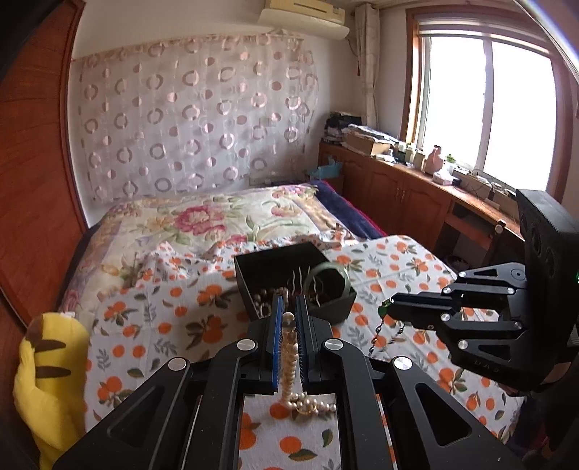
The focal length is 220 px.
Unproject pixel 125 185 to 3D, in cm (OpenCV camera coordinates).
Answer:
(-150.4, -55.4, 158.5)

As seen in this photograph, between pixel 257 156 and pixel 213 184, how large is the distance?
49.9cm

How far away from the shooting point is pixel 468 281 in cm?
14.8

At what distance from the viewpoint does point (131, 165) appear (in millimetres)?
1525

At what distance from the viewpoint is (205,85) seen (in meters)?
1.442

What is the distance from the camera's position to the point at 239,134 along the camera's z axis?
183.2cm

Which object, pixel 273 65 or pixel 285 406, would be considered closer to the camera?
pixel 285 406

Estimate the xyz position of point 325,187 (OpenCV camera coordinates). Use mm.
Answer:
(245, -402, 1473)

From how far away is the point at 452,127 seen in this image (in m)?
1.286

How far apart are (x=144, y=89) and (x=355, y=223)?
1.978 meters

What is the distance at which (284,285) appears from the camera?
346mm

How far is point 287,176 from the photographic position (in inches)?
86.12

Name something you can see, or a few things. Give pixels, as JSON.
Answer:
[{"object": "green bead chain", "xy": [382, 310]}]

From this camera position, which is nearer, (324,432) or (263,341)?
(263,341)

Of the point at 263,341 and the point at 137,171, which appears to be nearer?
the point at 263,341

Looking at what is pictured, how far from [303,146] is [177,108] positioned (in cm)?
127.9

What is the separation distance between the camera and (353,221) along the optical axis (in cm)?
115.8

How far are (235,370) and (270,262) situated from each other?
27.8 cm
